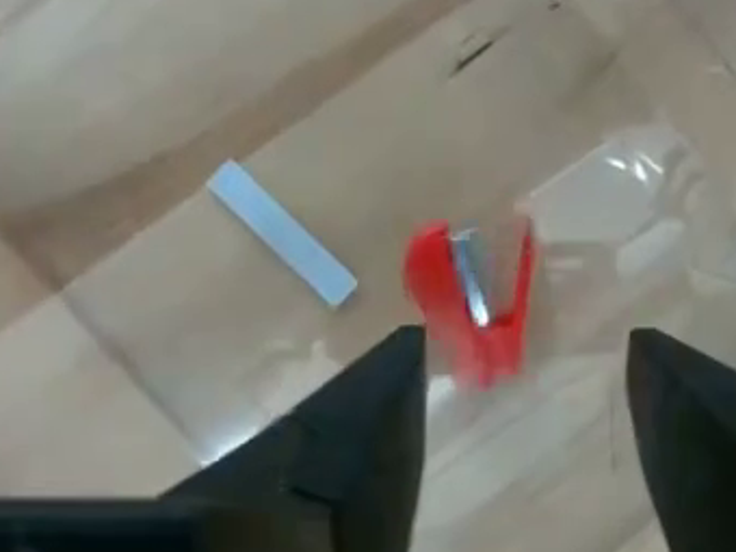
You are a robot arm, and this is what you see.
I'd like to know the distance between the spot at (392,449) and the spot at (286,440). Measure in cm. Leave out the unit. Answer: 1.5
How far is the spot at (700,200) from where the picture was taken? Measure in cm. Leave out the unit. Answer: 17.4
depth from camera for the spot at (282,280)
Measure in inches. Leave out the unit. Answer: 7.3
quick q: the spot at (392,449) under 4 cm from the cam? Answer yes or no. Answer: no
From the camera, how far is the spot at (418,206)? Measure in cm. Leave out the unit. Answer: 18.0
